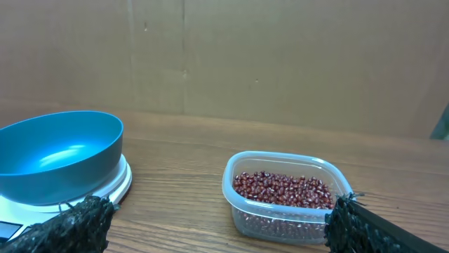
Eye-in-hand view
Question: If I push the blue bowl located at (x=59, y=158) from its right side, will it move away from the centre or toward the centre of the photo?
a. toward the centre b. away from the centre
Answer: b

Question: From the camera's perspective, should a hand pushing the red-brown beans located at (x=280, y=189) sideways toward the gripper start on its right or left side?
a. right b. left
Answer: a

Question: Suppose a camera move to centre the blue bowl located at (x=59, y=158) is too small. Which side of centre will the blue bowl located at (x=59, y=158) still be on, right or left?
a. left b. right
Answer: a

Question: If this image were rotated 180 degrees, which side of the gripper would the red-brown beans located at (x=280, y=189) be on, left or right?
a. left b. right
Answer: a

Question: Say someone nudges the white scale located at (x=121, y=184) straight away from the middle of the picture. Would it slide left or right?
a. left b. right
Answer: a

